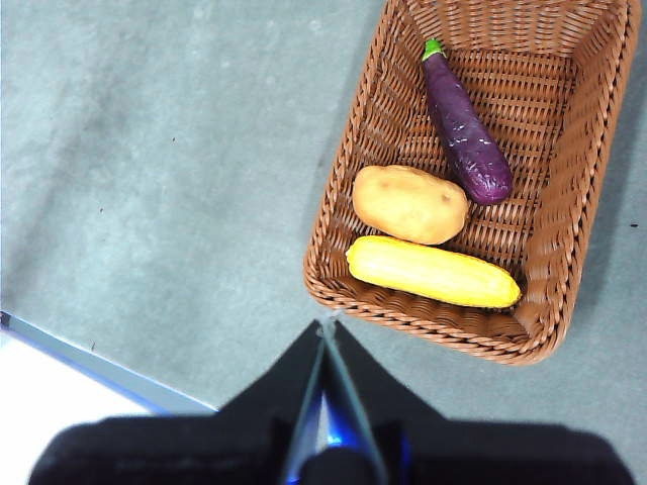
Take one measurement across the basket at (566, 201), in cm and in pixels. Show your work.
Real span ≈ 18.8 cm
Opposite edges: (345, 128), (601, 189)
Span in the image = √((601 − 345)² + (189 − 128)²) = 263 px
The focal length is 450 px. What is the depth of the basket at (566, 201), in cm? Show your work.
Depth = focal length × real span / span in the image = 450 × 18.8 / 263 = 32.2 cm
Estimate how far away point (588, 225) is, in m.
0.297
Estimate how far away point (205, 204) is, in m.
0.487
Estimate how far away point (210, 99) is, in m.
0.518
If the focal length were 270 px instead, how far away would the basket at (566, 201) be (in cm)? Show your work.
Depth = focal length × real span / span in the image = 270 × 18.8 / 263 = 19.3 cm
